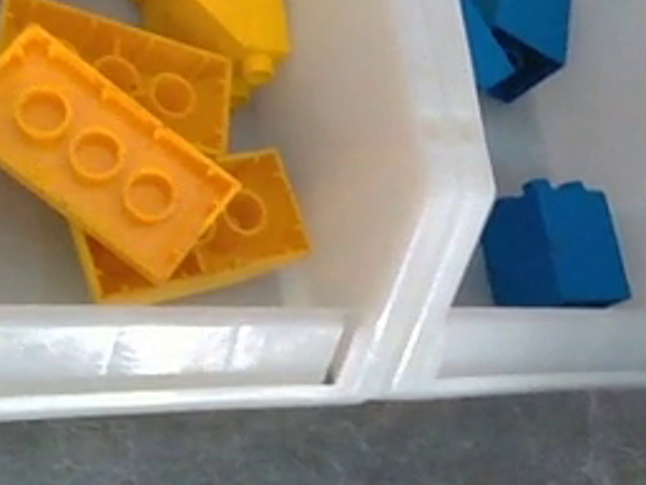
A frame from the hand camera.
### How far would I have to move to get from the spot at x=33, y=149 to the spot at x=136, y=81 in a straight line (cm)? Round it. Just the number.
4

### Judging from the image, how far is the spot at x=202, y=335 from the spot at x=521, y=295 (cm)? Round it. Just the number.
13

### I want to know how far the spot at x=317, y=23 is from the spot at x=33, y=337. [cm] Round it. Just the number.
12

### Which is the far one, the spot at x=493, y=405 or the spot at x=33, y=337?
spot at x=493, y=405

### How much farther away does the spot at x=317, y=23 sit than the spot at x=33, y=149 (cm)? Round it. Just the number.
4

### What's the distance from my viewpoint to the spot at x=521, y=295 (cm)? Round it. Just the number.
32

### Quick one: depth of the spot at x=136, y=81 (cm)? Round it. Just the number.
27

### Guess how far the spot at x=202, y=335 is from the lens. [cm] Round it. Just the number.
23

